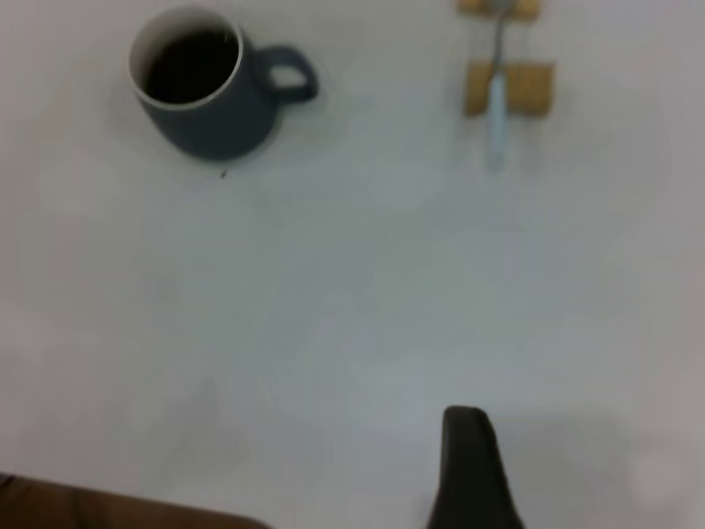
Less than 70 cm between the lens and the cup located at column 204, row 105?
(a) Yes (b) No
a
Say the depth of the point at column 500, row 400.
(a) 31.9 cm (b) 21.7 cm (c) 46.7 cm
c
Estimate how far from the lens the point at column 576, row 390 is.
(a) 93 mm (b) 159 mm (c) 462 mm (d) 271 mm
c
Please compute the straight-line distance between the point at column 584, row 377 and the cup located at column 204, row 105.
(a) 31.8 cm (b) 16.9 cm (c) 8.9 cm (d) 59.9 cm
a
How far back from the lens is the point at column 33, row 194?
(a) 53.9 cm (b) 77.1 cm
a
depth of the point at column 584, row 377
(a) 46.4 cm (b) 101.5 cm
a
